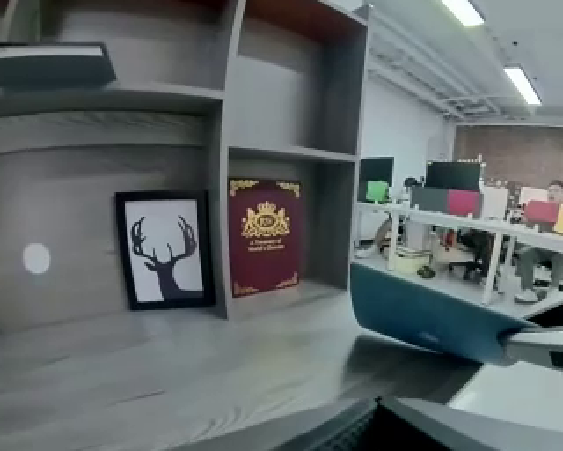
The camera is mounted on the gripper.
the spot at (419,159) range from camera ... 4.3 meters
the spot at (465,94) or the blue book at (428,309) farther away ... the spot at (465,94)
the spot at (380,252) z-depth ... 3.5 meters
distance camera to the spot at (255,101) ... 0.5 meters
